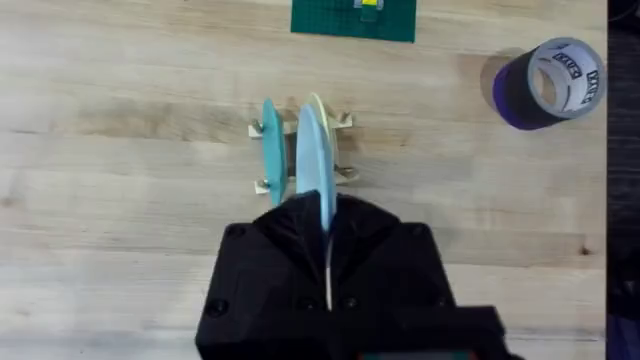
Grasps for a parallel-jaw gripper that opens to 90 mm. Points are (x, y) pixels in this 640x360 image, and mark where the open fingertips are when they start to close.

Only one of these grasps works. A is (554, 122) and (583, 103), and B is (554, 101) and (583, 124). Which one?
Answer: B

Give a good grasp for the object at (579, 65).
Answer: [[548, 139], [552, 99]]

